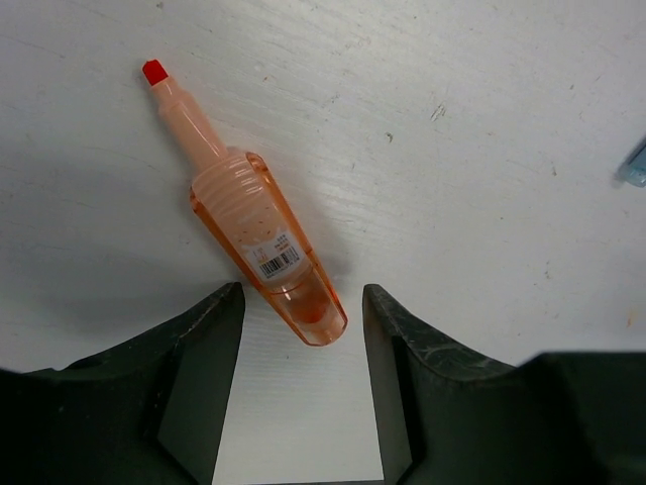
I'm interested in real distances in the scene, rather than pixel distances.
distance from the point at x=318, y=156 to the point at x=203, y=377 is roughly 0.079 meters
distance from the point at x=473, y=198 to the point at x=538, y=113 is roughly 0.040 meters
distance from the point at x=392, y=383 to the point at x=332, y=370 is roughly 0.105 meters
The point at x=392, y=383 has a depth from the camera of 0.087 meters.
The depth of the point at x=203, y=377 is 0.098 meters.
